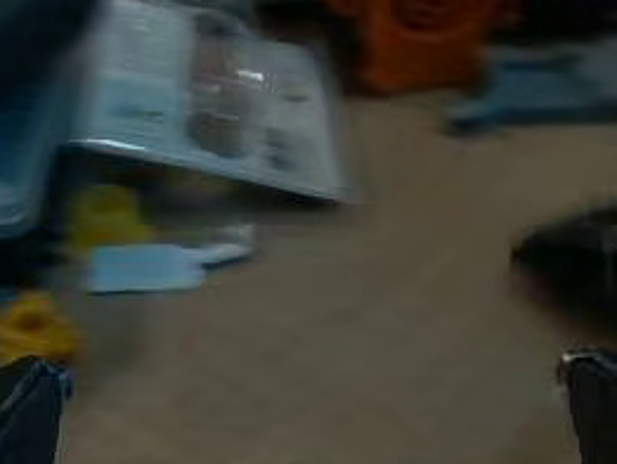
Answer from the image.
Query: Which is the more faraway one, pixel (48, 417) or pixel (301, 316)?
Result: pixel (301, 316)
Query: Which one is closer to the lens, pixel (499, 337) or pixel (544, 50), in this image?
Result: pixel (499, 337)
Query: Work out how far pixel (235, 391) is from the camera's viewpoint. Report lengths in metres. Digits only.
Result: 0.283
Query: For this image, determine the depth of pixel (596, 218). Report lengths in metres. Digits only.
Result: 0.321
Query: Depth to pixel (154, 138), please. Report lengths in metres. Digits only.
Result: 0.350
